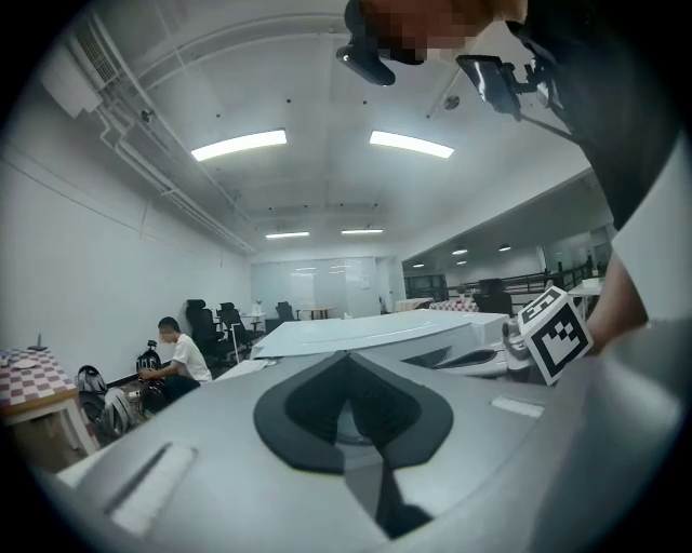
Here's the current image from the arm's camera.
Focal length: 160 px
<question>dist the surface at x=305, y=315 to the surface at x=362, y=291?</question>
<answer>2.25 metres.</answer>
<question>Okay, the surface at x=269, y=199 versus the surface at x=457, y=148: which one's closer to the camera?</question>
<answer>The surface at x=457, y=148.</answer>
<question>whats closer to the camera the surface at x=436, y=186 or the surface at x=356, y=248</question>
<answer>The surface at x=436, y=186.</answer>
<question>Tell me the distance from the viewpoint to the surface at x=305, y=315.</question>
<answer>5.04 metres.</answer>
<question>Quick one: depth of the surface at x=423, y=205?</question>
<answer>4.50 metres.</answer>
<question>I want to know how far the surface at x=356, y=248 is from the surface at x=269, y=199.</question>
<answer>3.44 metres.</answer>
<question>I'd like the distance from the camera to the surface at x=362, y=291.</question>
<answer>5.97 metres.</answer>
